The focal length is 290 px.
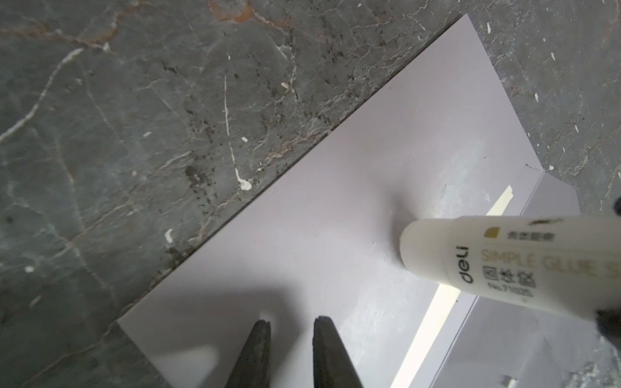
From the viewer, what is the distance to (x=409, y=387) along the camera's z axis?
131 mm

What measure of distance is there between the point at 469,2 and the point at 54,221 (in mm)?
233

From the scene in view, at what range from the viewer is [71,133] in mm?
76

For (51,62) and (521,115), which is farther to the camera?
(521,115)

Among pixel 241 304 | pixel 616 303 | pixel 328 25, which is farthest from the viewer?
pixel 328 25

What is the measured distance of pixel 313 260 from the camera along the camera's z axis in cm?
11.2

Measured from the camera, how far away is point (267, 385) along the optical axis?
88 millimetres

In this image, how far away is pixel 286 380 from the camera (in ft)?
0.339

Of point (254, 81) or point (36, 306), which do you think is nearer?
point (36, 306)

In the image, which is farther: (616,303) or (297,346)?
(297,346)

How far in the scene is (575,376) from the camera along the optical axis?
142mm

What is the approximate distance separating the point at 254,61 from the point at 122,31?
43 mm

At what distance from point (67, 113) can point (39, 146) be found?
1.1 cm

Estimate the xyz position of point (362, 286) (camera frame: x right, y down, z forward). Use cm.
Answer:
(2.1, 3.5, 12.2)

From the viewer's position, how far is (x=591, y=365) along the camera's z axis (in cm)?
14.5

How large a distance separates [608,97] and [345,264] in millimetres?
329

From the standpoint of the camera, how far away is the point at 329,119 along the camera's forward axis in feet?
0.397

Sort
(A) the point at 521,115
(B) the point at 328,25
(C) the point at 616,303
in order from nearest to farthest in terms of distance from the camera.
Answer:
(C) the point at 616,303
(B) the point at 328,25
(A) the point at 521,115

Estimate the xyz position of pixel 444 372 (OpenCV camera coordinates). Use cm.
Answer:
(6.0, 7.6, 14.3)

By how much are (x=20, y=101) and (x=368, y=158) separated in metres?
0.118

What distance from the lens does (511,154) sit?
0.606ft

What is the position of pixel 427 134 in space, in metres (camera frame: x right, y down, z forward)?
(0.059, -0.028, 0.149)

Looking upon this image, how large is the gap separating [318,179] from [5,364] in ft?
0.327
